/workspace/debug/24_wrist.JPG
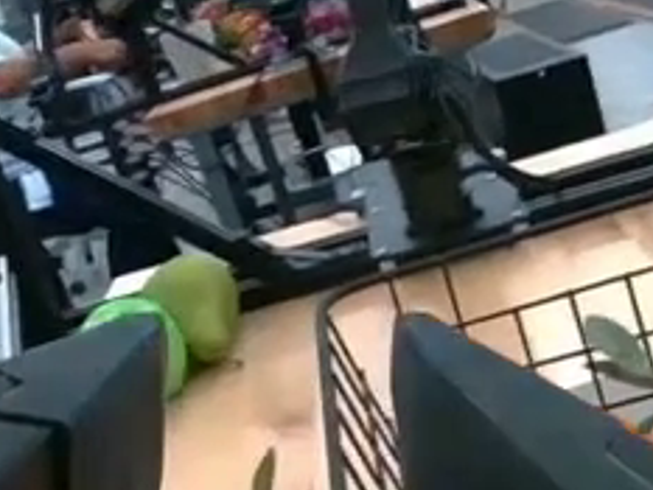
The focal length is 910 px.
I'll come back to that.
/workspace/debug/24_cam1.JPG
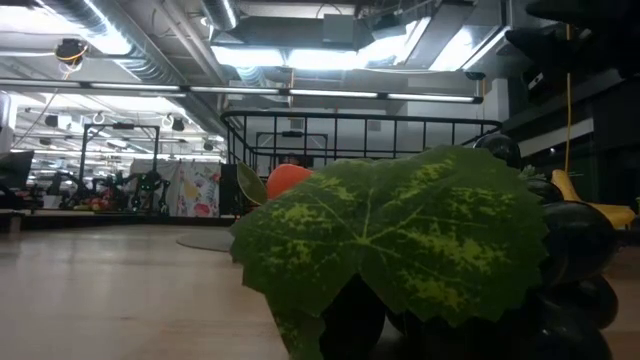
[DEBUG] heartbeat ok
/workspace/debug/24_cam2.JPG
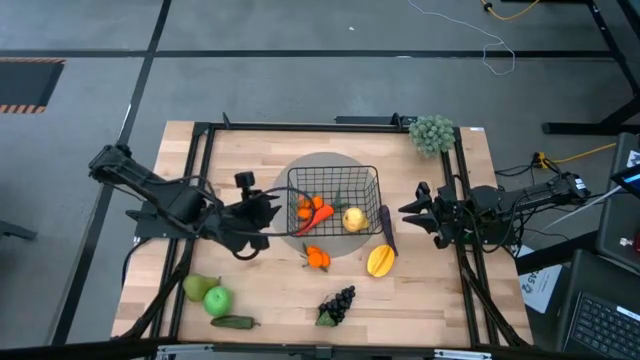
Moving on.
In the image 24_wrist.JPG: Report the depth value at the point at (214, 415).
605 millimetres
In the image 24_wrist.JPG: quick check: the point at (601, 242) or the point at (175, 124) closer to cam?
The point at (601, 242)
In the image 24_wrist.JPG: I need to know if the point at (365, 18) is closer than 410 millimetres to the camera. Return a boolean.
False
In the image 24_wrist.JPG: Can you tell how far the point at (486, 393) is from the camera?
86 millimetres
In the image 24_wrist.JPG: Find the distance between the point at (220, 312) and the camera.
689 millimetres
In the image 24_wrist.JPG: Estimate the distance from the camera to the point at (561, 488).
72 millimetres
